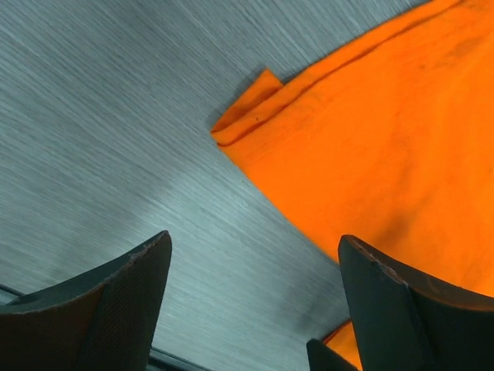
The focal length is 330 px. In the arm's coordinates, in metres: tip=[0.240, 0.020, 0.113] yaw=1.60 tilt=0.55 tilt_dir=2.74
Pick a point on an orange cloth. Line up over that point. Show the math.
Orange cloth: at (393, 146)
Spot straight below the gripper: (223, 173)
Error right in the picture ≈ 0.141 m
Error up in the picture ≈ 0.015 m
Picture right, in the arm's axes = (cos(yaw), sin(yaw)) = (cos(1.60), sin(1.60)) = (-0.029, 1.000)
Picture up, in the arm's axes = (-sin(yaw), cos(yaw)) = (-1.000, -0.029)
Move = error right · picture right + error up · picture up = 0.141 · (-0.029, 1.000) + 0.015 · (-1.000, -0.029) = (-0.019, 0.141) m
Target = tip + move = (0.240, 0.020) + (-0.019, 0.141) = (0.221, 0.161) m
Length of the move = √((-0.019)² + 0.141²) = 0.142 m
Lined up to begin with (within 0.02 m)? 0.142 ≥ 0.02, so no
